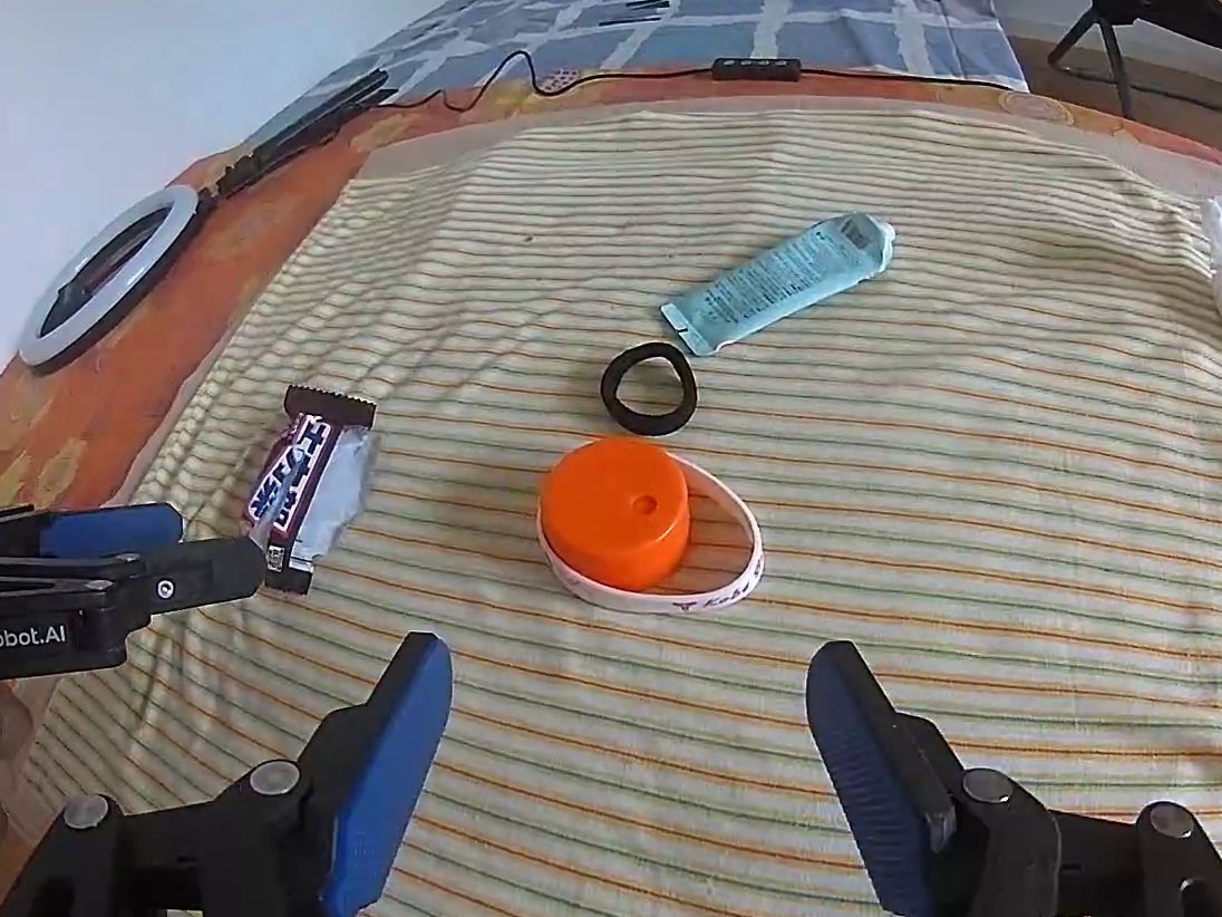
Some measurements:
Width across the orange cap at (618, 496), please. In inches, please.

1.7 in.

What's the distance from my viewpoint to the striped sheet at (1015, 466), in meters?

0.201 m.

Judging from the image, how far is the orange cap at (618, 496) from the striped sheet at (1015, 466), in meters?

0.132 m.

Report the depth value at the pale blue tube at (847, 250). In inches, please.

10.4 in.

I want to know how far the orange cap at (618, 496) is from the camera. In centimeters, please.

20.2 cm.

